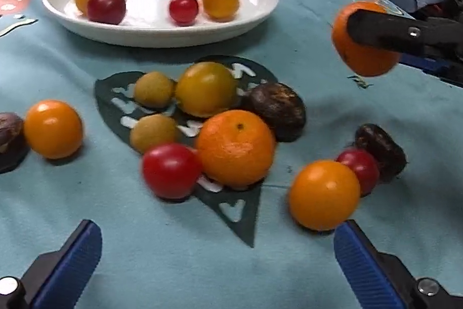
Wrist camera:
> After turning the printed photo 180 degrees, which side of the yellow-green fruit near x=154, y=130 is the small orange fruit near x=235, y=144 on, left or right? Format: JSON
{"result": "left"}
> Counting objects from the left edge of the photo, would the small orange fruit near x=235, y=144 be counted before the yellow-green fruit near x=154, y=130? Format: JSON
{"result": "no"}
